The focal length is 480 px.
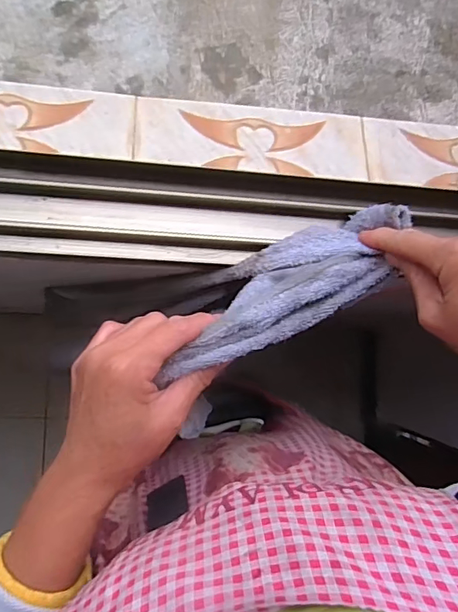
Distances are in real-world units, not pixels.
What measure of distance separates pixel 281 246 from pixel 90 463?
0.625ft

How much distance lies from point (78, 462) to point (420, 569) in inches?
7.65

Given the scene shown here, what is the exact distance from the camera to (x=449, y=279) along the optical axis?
282 mm

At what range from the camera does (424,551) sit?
0.734 feet

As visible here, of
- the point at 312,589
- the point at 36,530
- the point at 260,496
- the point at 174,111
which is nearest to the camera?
the point at 312,589

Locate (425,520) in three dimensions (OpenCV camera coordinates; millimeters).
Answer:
(99, 108, 241)

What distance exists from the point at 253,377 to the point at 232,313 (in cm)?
109.0

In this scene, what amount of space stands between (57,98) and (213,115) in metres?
0.128

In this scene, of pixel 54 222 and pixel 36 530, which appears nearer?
pixel 36 530

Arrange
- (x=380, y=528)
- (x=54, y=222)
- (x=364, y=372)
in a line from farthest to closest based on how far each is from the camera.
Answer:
1. (x=364, y=372)
2. (x=54, y=222)
3. (x=380, y=528)

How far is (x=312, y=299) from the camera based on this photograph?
0.322m

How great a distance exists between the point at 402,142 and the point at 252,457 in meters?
0.303

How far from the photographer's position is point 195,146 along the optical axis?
0.396m

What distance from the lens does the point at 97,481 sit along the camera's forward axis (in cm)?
28.8

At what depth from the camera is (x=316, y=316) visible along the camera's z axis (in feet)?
1.069

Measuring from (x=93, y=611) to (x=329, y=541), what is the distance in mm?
122

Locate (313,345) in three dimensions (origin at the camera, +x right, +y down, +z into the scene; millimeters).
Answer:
(245, 113, 1385)

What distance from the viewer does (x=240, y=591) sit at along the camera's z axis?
0.216m

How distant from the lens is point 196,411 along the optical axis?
0.546 metres

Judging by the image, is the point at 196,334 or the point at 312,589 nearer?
the point at 312,589

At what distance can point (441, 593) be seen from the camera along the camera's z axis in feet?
0.673

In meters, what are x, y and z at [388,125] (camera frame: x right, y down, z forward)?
(0.143, -0.161, 0.430)
